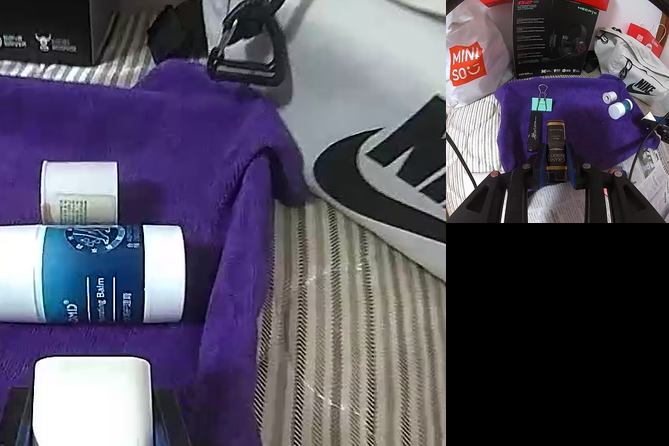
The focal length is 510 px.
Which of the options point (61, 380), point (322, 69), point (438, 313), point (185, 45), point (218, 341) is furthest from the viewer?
point (185, 45)

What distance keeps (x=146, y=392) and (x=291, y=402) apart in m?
0.097

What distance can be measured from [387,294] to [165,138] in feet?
0.411

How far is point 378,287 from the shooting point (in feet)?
0.752

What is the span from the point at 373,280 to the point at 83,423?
0.167m

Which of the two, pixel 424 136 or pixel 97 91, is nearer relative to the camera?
pixel 424 136

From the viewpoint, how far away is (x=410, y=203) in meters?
0.207

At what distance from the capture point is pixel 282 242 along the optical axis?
0.237 m

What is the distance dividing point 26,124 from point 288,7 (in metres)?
0.136

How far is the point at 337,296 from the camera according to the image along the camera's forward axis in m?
0.221

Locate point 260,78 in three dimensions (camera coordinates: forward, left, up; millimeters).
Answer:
(209, -18, 60)

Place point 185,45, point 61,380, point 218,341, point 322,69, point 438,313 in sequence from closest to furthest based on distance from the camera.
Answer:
1. point 61,380
2. point 218,341
3. point 322,69
4. point 438,313
5. point 185,45

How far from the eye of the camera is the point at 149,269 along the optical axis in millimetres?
169

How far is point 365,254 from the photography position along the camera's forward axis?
241 millimetres

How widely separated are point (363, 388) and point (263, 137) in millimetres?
110

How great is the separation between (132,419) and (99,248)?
7.9 cm

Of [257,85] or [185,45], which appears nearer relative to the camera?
[257,85]

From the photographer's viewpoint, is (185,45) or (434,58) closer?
(434,58)

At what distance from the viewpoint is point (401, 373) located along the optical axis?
0.202 meters

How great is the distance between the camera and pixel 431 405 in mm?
194

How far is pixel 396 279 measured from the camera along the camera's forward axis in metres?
0.234

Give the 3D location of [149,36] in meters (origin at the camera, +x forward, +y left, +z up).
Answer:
(0.333, 0.045, 0.129)

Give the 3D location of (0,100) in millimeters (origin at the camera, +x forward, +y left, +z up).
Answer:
(231, 107, 63)
